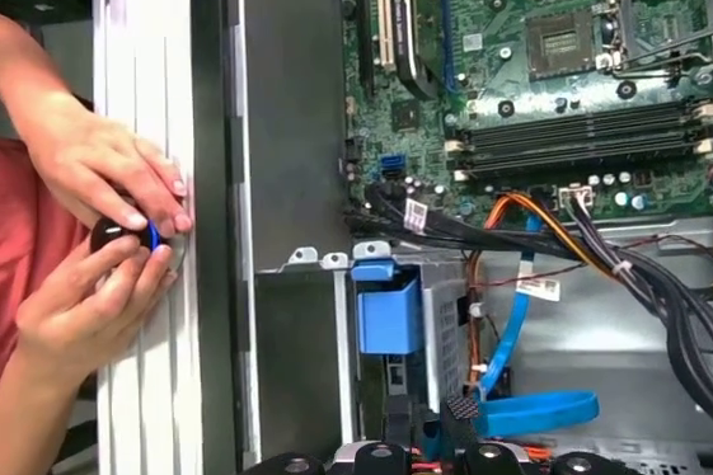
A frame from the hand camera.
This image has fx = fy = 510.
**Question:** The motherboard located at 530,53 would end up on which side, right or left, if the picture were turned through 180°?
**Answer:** left

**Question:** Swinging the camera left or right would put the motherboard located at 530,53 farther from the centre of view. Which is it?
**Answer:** left

